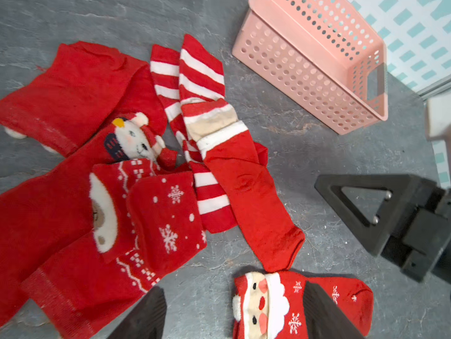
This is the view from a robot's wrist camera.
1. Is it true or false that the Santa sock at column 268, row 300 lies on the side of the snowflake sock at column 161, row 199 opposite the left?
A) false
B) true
B
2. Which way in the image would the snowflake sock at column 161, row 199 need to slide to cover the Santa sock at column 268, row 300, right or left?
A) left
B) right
B
